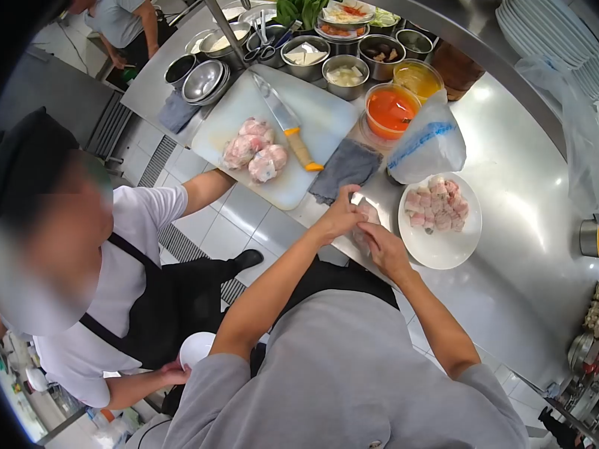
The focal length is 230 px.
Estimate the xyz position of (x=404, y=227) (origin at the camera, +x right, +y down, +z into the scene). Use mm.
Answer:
(258, 5, 527)

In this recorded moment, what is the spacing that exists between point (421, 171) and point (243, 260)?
4.009 ft

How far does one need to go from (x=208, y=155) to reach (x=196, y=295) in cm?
58.5

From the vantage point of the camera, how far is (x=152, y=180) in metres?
1.601

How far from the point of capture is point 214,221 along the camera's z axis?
1502 millimetres

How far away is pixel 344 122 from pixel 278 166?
213 mm

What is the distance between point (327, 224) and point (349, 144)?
9.81 inches

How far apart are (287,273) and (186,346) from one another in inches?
17.67

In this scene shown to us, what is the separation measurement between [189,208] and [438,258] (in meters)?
0.667

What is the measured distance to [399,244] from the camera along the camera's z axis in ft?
1.367

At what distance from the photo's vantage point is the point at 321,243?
437mm

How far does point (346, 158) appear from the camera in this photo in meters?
0.570

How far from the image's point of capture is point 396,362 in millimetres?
244

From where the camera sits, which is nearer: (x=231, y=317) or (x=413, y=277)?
(x=231, y=317)

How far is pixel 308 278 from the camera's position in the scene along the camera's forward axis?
2.388 feet

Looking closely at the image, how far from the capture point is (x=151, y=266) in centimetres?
63.5

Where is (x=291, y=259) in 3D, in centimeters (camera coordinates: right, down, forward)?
(-1.5, 6.2, 40.4)

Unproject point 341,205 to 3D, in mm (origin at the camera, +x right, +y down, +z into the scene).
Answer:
(84, -38, 458)

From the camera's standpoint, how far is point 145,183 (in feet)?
5.368
